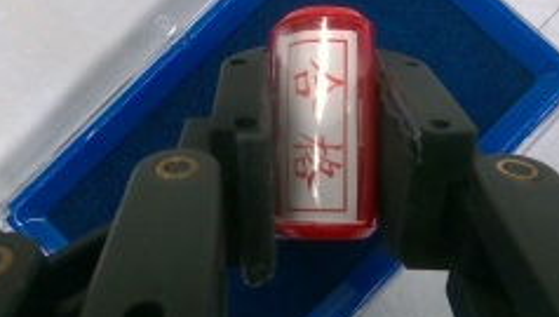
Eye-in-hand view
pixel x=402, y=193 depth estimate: 8.8 cm
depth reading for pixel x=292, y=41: 10.5 cm
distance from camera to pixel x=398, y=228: 9.1 cm
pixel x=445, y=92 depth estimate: 9.3 cm
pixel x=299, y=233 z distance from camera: 10.4 cm
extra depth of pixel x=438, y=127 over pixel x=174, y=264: 2.2 cm
